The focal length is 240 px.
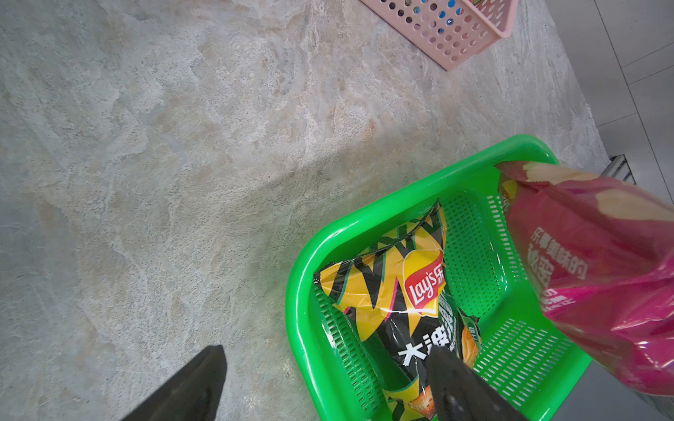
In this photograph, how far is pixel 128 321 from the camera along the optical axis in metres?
0.21

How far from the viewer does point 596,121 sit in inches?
20.98

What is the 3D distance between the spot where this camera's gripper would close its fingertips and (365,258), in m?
0.11

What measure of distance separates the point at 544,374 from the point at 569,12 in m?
0.66

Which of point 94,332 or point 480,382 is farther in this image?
point 94,332

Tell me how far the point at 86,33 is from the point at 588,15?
0.82 m

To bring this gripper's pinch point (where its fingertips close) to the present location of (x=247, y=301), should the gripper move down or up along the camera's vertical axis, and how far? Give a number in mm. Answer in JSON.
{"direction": "down", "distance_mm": 29}

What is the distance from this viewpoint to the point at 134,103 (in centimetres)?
22.3

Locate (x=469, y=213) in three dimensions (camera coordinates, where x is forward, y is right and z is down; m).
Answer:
(0.355, 0.212, -0.007)

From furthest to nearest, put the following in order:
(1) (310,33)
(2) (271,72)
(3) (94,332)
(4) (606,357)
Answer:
(1) (310,33)
(2) (271,72)
(3) (94,332)
(4) (606,357)

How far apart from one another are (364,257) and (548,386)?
264mm

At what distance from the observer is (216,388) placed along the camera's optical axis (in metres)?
0.09

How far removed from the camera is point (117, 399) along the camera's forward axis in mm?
198

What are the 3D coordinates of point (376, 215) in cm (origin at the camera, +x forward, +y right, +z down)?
(19.4, 3.9, -0.2)

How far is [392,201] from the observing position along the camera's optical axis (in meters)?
0.20

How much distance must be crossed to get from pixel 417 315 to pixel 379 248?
5.7 centimetres

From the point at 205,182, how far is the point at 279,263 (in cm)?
10.8

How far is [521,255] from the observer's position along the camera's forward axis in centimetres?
22.5

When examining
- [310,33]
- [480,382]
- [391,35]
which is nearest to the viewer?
[480,382]

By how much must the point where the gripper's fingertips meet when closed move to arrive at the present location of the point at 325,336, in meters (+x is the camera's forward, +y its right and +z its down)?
(0.164, -0.004, 0.071)

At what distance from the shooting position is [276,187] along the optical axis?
0.861ft

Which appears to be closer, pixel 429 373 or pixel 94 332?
pixel 429 373

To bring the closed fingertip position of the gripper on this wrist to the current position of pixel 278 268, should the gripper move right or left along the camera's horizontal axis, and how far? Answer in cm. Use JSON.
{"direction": "left", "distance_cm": 5.5}

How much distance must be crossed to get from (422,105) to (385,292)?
0.29 metres

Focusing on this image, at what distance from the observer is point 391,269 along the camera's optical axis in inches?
7.37

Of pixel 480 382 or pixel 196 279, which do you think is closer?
pixel 480 382

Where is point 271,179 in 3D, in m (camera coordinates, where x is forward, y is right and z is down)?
(0.261, -0.064, -0.040)
